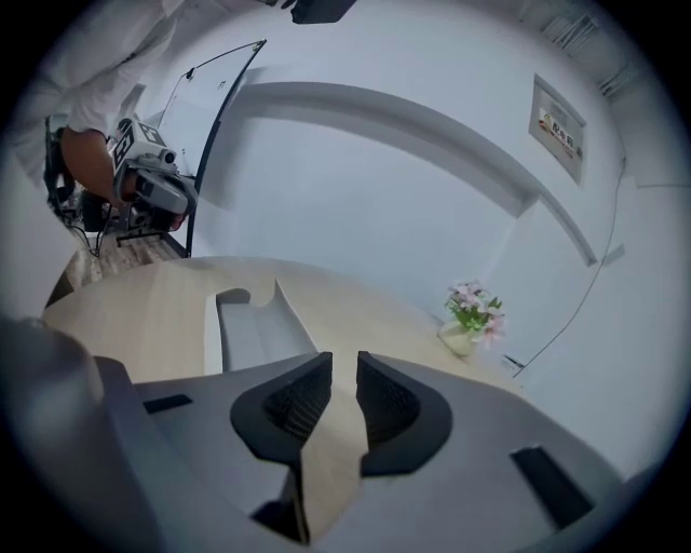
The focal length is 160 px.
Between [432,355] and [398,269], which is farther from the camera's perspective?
[398,269]

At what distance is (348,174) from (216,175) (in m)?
1.00

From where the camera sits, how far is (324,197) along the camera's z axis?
0.79m

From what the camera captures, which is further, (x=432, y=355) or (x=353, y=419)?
(x=432, y=355)

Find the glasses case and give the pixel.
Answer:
(254, 329)

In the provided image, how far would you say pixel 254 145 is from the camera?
793 mm

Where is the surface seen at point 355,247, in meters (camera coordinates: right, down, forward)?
(0.052, -0.130, 0.823)

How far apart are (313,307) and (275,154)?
3.139ft

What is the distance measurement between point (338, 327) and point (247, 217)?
3.271ft

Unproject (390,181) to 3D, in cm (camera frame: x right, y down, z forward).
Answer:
(21.3, -43.6, 70.7)

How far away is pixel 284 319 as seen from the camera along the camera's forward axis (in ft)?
0.75

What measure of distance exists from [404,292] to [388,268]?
0.15 meters

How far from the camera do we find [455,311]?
410 millimetres

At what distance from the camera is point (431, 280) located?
0.78 m

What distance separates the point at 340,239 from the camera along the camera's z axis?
830mm

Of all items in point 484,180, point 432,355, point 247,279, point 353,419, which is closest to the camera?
point 353,419

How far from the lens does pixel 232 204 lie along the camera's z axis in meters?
0.93

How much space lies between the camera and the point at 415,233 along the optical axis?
2.436ft
